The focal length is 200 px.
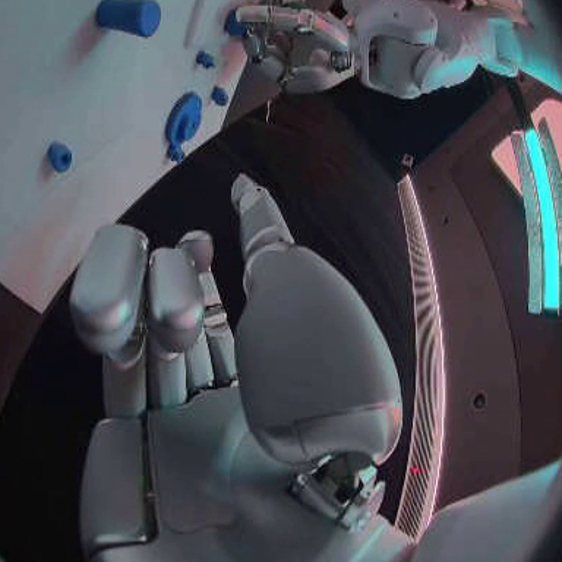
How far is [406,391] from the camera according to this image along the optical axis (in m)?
1.264

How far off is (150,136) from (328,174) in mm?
1374

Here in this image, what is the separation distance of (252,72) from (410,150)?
10.055 feet

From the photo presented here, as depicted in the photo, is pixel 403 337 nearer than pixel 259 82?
No

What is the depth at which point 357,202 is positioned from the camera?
1.501m

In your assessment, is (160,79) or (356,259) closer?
(160,79)

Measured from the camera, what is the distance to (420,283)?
179.0 cm

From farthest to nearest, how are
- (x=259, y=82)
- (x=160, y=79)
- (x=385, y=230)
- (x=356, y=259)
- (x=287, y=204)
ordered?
(x=385, y=230) → (x=356, y=259) → (x=287, y=204) → (x=259, y=82) → (x=160, y=79)

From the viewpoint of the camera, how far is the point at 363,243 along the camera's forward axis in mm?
1369

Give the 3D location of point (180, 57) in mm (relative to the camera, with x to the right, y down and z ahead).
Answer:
(-90, -176, 126)

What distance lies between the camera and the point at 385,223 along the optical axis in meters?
1.762

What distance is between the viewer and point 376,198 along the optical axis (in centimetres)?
181.0

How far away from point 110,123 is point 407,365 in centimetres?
182.8

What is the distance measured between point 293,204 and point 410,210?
214.0cm

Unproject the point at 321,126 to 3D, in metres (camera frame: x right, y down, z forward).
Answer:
(0.399, -1.105, 1.572)

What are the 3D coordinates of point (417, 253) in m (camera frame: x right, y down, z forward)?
(1.551, -0.224, 1.959)

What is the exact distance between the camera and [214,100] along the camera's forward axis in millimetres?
234

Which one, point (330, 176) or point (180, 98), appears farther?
point (330, 176)

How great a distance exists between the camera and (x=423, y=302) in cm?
168.8

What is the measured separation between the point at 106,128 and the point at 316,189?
1.211m

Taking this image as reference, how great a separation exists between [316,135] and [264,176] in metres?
0.840

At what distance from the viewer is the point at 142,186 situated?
0.691 ft

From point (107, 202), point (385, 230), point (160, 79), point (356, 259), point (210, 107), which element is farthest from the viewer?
point (385, 230)
